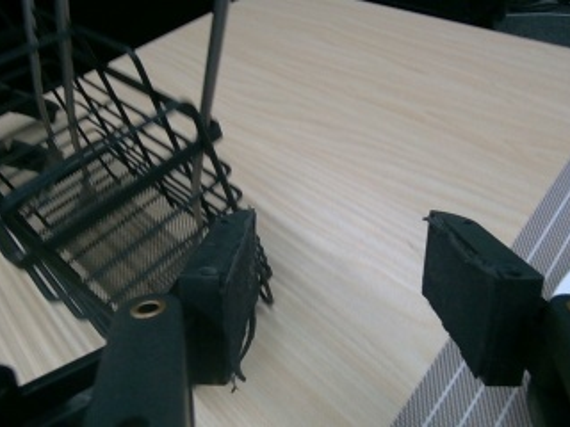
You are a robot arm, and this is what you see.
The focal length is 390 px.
Operator: Guess how far the surface at x=335, y=136 is from the lens. Reply in plain English.
Robot: Roughly 13.2 inches from the viewpoint.
Operator: Guess how far the surface at x=291, y=301 is from the lens. Reply in plain English.
Robot: Roughly 9.4 inches from the viewpoint.
Operator: Guess how far the surface at x=337, y=41 is from the lens. Reply in plain English.
Robot: Roughly 17.7 inches from the viewpoint.
Operator: Guess how far the surface at x=328, y=143 is from the lens. Reply in plain English.
Robot: Roughly 13.1 inches from the viewpoint.
